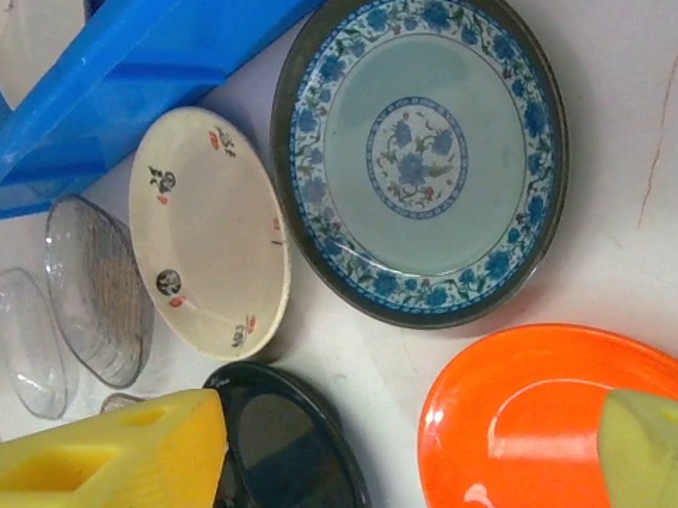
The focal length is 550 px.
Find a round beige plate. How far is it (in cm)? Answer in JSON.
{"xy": [205, 219], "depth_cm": 34.2}
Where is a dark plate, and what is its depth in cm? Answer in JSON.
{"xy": [292, 497], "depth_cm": 32.5}
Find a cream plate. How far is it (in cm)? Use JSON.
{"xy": [34, 10], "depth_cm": 40.8}
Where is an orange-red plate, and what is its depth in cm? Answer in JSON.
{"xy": [511, 479], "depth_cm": 24.1}
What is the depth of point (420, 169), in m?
0.24
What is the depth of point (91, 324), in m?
0.46
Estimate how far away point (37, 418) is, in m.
0.59
